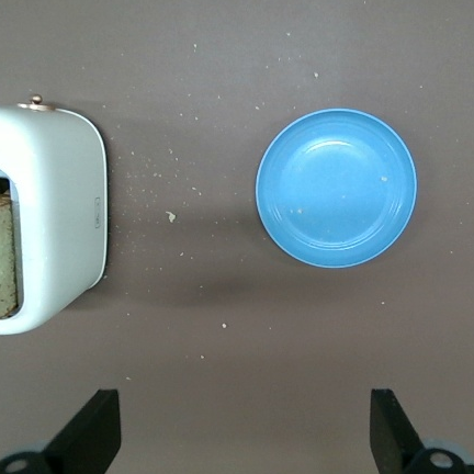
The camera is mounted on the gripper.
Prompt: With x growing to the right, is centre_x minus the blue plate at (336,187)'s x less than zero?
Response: yes

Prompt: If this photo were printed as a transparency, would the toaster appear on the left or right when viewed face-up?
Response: left

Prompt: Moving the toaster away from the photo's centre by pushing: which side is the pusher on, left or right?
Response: right

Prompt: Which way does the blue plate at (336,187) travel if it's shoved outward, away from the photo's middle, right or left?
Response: right

